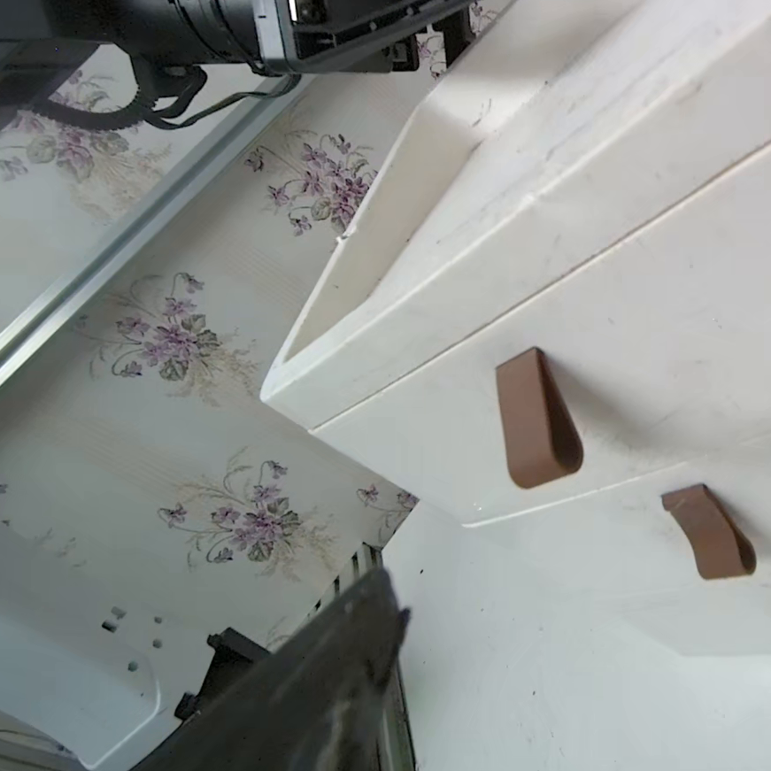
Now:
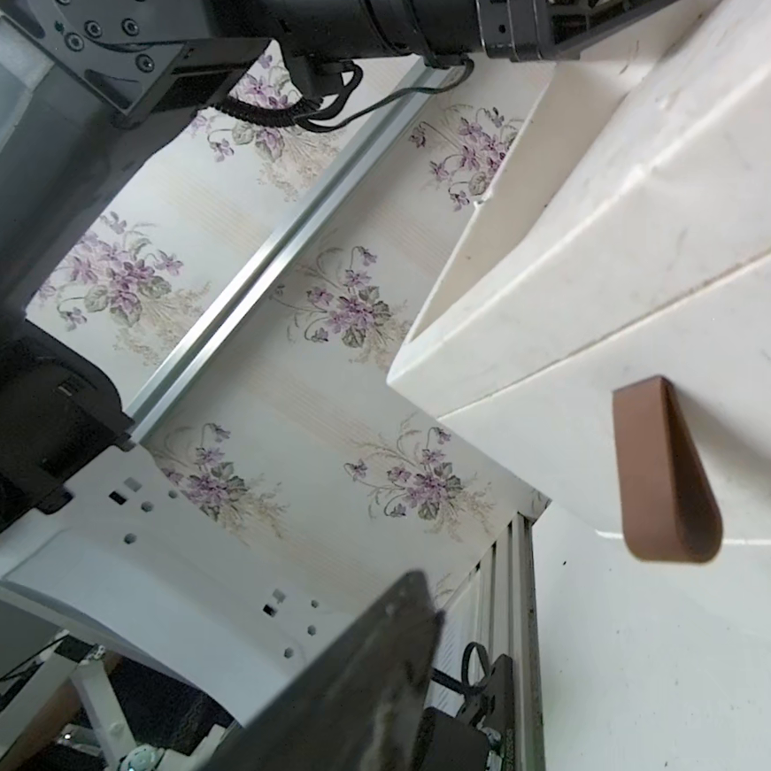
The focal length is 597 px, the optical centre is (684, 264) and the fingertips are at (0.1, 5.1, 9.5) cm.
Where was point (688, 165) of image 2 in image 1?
[562, 193]
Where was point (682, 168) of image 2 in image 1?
[559, 195]
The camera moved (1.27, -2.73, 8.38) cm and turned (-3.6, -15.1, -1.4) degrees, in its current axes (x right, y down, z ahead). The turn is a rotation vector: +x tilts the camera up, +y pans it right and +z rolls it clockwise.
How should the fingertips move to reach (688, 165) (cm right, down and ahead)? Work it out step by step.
In image 1: (562, 193)
Lens distortion: small, but non-square pixels can throw off triangulation
Estimated depth ~ 8.1 cm
Right of the camera = (x - centre x) * depth / focal length = (688 - 684) * 8.1 / 597 = 0.1 cm
Down from the camera = (y - centre y) * depth / focal length = (165 - 264) * 8.1 / 597 = -1.3 cm
Offset = (right, down, depth) - fingertips = (0.1, -1.3, 8.1) - (0.1, 5.1, 9.5) = (0.0, -6.4, -1.4) cm
Would closing now pinch that exact spot? no
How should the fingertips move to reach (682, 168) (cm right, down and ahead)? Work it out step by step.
In image 1: (559, 195)
Lens distortion: small, but non-square pixels can throw off triangulation
Estimated depth ~ 8.1 cm
Right of the camera = (x - centre x) * depth / focal length = (682 - 684) * 8.1 / 597 = 0.0 cm
Down from the camera = (y - centre y) * depth / focal length = (168 - 264) * 8.1 / 597 = -1.3 cm
Offset = (right, down, depth) - fingertips = (0.0, -1.3, 8.1) - (0.1, 5.1, 9.5) = (-0.1, -6.4, -1.4) cm
Would closing now pinch that exact spot? no
